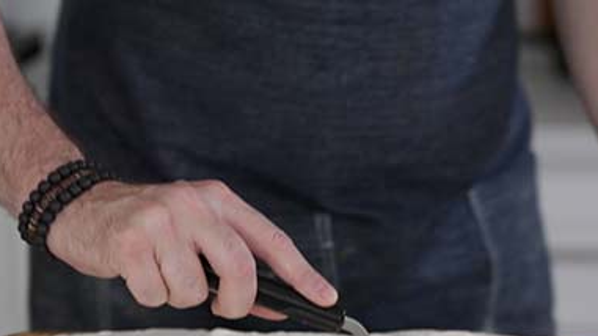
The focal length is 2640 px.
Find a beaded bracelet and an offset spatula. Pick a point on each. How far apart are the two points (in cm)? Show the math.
Beaded bracelet: pixel (55, 198), depth ≈ 173.7 cm
Offset spatula: pixel (299, 306), depth ≈ 172.7 cm
Offset in the image plane ≈ 17.5 cm
Depth offset = 173.7 - 172.7 = 1.0 cm
Straight-line distance = √(offset in the image plane² + depth offset²) = √(17.5² + 1.0²) = 17.5 cm
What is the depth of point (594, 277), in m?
2.983
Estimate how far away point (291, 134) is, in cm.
214.1
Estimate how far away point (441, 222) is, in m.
2.222
